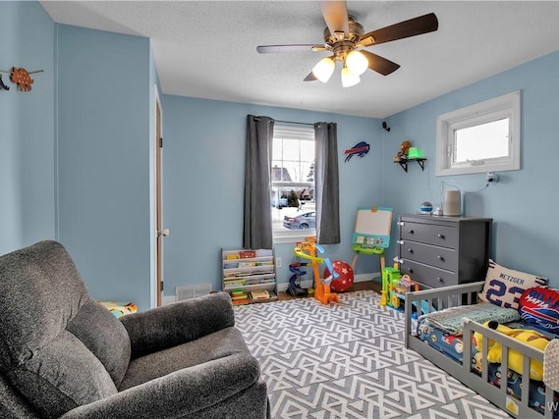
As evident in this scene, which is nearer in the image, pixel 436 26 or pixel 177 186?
pixel 436 26

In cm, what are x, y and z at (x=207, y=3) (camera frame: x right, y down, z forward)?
(-43, -125, 173)

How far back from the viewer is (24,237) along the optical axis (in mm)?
1683

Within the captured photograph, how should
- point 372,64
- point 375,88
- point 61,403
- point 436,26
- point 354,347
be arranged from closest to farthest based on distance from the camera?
point 61,403
point 436,26
point 372,64
point 354,347
point 375,88

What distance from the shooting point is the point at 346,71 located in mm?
1847

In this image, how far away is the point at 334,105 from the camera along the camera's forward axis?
3.63 metres

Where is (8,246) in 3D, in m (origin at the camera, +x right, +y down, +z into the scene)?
(-1.40, 0.19, 1.53)

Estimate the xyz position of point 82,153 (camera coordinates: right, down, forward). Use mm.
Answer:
(-1379, -393, 2045)

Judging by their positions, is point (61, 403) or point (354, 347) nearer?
point (61, 403)

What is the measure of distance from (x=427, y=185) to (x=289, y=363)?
2643mm

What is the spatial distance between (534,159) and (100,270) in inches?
142

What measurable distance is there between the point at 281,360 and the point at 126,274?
1343 mm

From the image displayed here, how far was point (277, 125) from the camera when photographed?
3769mm

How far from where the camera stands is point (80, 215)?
2.05 meters

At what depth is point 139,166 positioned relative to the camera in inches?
84.1

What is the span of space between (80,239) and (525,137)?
3691 mm

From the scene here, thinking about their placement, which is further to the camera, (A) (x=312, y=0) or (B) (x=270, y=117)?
(B) (x=270, y=117)

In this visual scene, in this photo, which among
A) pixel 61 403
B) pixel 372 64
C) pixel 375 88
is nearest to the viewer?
pixel 61 403

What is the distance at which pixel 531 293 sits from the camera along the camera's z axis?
2.11m

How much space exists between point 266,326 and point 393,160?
2776 mm

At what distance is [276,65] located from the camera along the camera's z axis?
99.0 inches

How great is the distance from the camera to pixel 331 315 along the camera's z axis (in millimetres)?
2970

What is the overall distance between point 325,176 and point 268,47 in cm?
226
